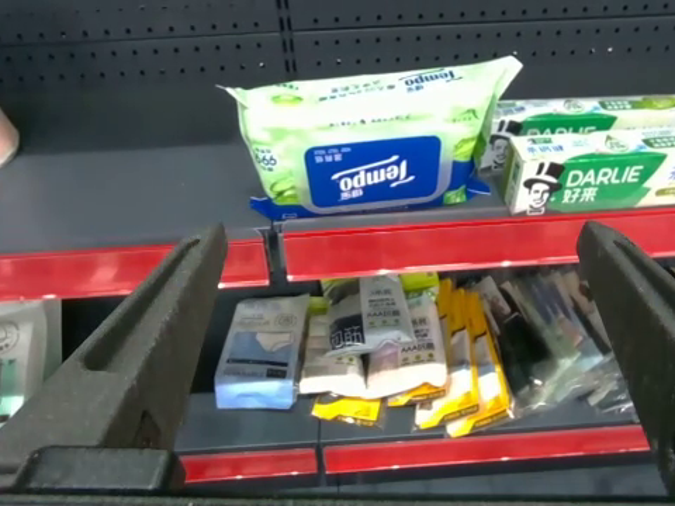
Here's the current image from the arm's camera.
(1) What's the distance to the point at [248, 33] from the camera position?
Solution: 54.0 centimetres
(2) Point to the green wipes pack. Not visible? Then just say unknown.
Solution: [366, 127]
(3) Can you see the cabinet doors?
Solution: No
